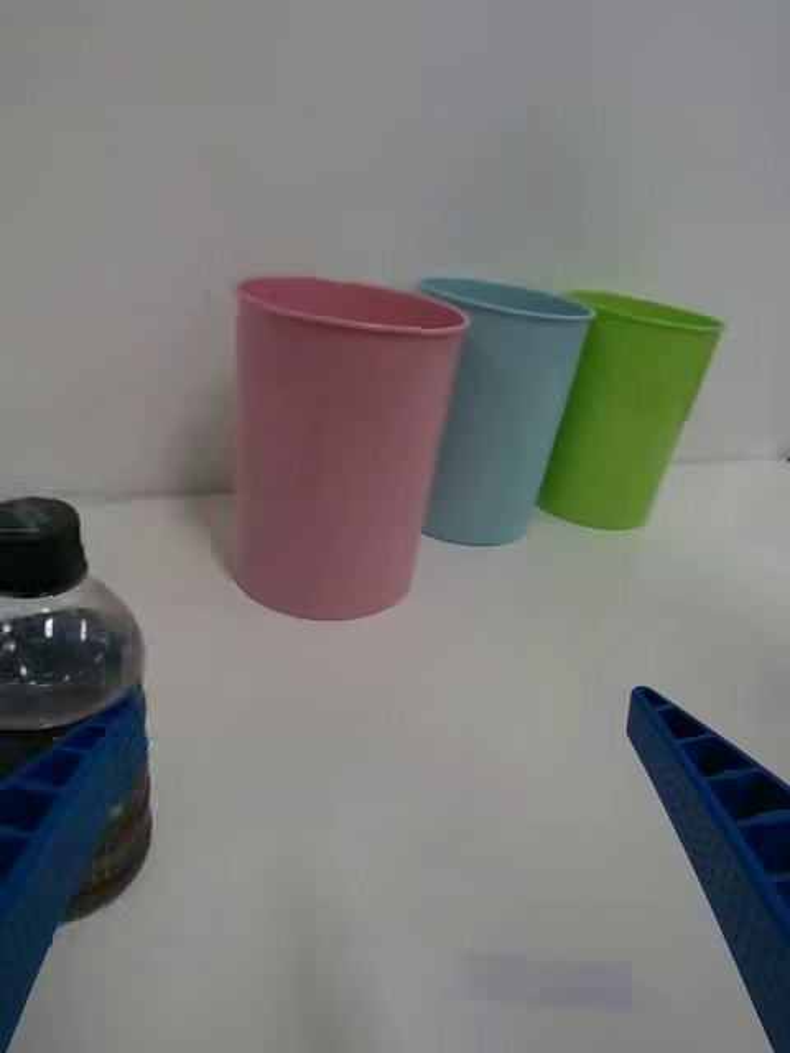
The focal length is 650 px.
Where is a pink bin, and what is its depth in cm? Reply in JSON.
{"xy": [339, 454], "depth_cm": 42.4}
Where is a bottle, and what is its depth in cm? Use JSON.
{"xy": [63, 650], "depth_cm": 22.0}
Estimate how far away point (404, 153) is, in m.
0.566
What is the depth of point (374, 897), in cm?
29.9
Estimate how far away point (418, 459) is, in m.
0.454
